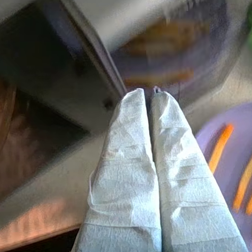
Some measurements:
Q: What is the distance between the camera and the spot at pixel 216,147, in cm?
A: Depth: 34.6 cm.
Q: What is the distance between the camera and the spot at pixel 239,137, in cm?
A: Depth: 35.0 cm.
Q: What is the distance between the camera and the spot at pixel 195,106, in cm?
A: Depth: 35.7 cm.
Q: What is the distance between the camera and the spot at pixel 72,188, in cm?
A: Depth: 36.3 cm.
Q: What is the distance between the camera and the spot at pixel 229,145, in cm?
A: Depth: 35.1 cm.
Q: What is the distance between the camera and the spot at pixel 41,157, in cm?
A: Depth: 33.0 cm.
